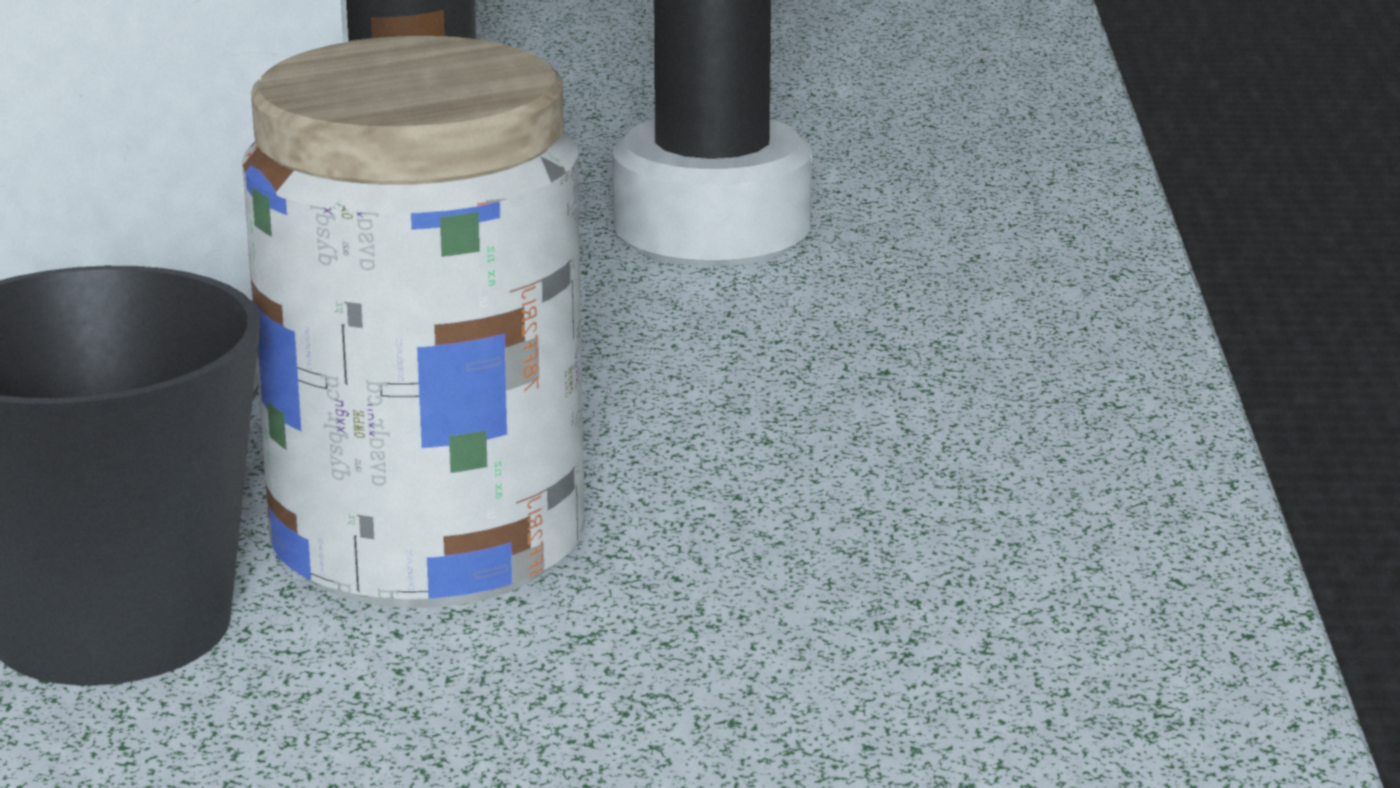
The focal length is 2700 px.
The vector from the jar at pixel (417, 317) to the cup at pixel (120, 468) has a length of 8 centimeters.
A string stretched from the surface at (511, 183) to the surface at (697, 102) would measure 25 centimeters.
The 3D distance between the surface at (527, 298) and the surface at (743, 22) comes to 25 centimeters.
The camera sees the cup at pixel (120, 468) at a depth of 63 centimeters.
